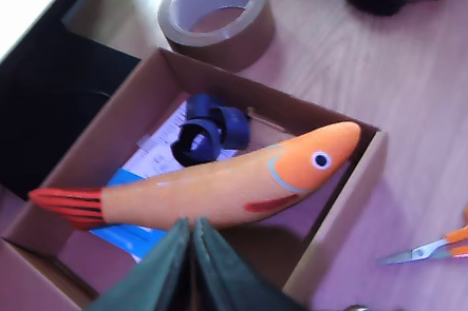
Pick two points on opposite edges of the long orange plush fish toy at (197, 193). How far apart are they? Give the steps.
Actual span ≈ 20.7 cm
Edges: (70, 221), (344, 161)
Span in the image = √((344 − 70)² + (221 − 161)²) = 280 px
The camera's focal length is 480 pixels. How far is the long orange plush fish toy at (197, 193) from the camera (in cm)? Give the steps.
Depth = focal length × actual span / span in the image = 480 × 20.7 / 280 = 35.5 cm
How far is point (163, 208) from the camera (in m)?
0.35
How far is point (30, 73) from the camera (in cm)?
53.9
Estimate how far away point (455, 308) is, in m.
0.30
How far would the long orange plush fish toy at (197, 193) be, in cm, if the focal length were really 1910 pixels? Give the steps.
Depth = focal length × actual span / span in the image = 1910 × 20.7 / 280 = 141.2 cm
